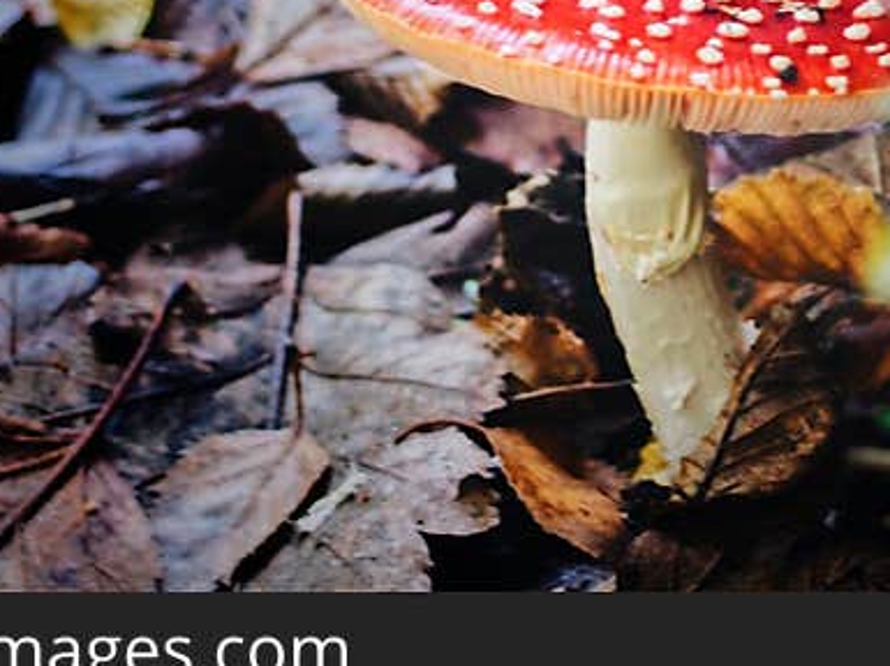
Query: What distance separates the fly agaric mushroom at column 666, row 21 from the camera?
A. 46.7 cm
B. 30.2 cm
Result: B
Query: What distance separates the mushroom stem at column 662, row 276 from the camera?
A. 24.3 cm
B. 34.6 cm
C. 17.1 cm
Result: B
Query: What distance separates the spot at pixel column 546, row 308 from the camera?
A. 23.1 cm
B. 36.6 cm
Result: B
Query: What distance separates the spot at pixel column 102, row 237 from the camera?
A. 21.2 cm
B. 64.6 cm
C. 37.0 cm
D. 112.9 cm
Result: C
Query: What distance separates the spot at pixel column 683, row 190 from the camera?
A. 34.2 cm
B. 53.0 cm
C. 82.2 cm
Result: A
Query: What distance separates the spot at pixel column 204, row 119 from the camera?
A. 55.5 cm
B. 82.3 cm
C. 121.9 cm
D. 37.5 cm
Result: D
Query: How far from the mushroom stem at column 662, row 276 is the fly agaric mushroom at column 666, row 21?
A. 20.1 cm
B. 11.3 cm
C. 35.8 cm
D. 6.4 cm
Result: D
